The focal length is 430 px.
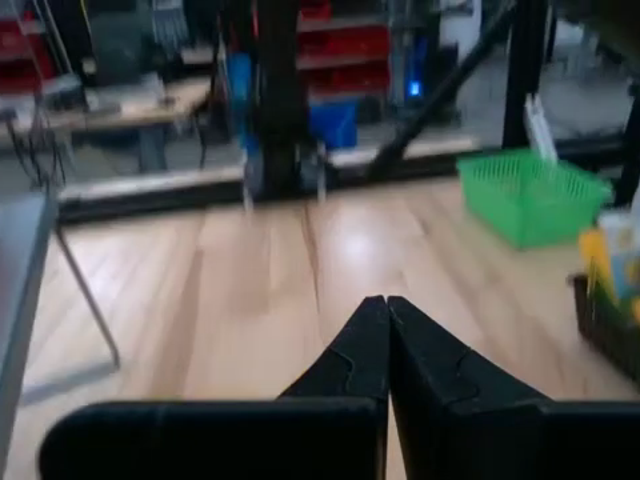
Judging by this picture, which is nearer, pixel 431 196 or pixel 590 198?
pixel 590 198

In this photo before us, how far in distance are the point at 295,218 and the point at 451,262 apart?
9.03 inches

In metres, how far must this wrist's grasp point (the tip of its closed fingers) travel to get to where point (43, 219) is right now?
0.248

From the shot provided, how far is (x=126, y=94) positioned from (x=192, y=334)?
201.0 centimetres

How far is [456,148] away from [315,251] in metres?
0.365

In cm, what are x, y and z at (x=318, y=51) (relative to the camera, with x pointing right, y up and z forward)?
(-1.3, 162.1, 371.8)

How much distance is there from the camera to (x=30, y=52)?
3.558m

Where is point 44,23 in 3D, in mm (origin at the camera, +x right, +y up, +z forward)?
(-2059, 1625, 3354)

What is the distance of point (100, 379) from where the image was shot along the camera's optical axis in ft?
1.189

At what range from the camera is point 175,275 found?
1.623 ft

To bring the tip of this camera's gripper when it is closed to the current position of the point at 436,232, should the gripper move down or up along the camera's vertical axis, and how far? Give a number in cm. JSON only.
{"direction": "up", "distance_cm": 2.9}

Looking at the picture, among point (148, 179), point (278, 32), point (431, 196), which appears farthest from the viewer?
point (148, 179)

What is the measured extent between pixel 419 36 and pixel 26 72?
10.654 ft

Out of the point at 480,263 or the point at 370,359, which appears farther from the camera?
the point at 480,263

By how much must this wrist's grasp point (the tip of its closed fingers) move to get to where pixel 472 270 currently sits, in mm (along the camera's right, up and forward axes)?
(139, -11, 324)

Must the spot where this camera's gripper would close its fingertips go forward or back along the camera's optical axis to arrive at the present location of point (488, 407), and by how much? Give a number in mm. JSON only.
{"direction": "back", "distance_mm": 54}

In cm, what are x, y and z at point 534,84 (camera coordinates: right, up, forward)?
(30.5, 22.1, 59.5)

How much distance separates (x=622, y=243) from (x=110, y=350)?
16.62 inches

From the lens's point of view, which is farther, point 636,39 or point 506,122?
point 506,122

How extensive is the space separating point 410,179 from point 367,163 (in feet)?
0.240

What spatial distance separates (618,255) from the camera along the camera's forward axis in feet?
0.946

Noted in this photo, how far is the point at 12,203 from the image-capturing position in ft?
0.971

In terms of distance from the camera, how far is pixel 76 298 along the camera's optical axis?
18.71 inches

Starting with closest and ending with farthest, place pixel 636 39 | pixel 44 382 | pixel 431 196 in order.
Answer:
pixel 636 39 < pixel 44 382 < pixel 431 196

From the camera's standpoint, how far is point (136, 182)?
2.439ft

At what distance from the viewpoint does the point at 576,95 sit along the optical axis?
3.410m

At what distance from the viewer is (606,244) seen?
291mm
